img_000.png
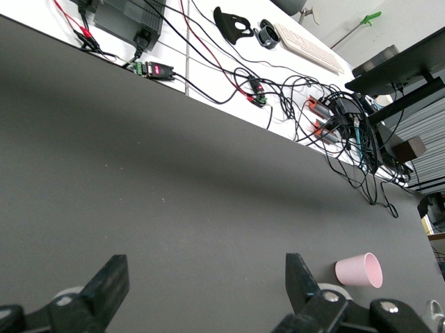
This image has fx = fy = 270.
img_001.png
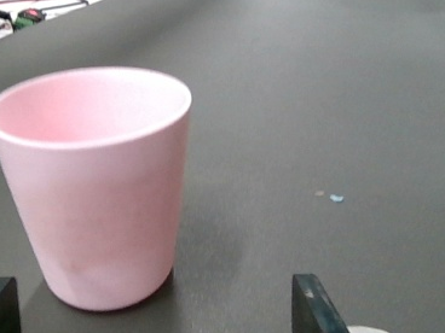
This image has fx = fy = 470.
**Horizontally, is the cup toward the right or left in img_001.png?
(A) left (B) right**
A

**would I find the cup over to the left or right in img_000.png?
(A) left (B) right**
B

